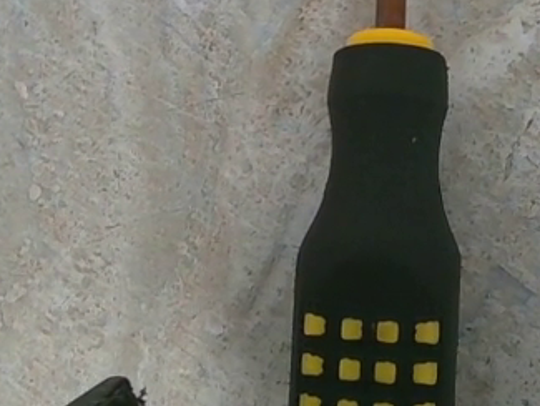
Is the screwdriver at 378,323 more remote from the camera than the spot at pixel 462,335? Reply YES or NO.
NO.
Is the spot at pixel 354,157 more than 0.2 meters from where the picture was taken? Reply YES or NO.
NO.
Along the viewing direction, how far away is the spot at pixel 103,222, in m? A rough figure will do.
0.13 meters.
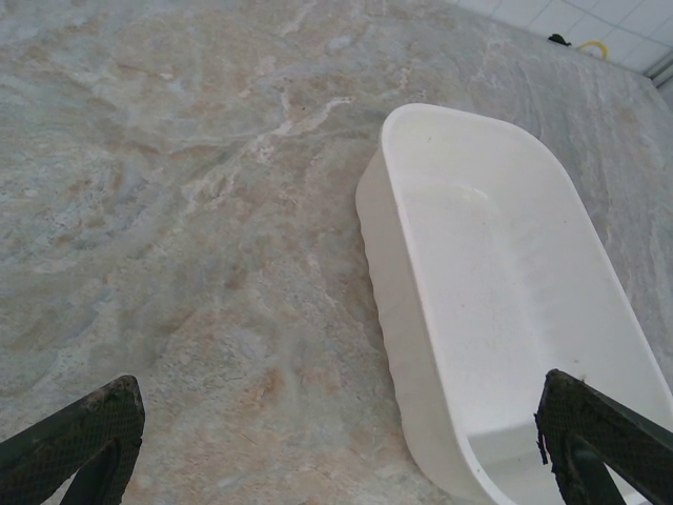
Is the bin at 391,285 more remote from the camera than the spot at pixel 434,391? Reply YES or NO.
YES.
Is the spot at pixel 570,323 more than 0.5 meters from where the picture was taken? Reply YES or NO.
NO.
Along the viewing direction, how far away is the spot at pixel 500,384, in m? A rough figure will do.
0.28 meters.
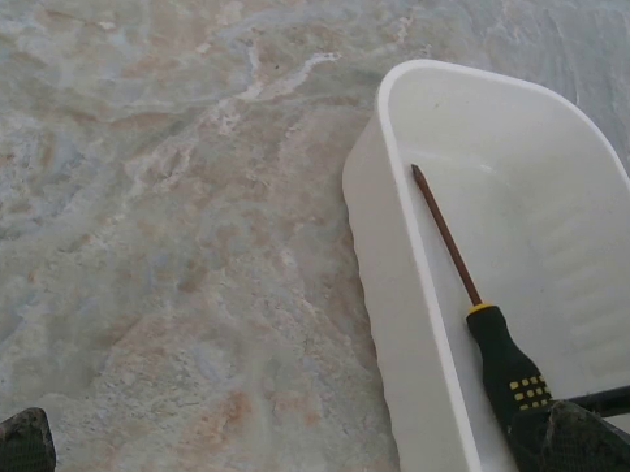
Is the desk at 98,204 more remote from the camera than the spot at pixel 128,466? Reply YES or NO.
YES.
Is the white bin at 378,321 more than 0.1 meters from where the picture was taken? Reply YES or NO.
YES.
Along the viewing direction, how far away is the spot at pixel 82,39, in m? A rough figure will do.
0.27 meters.
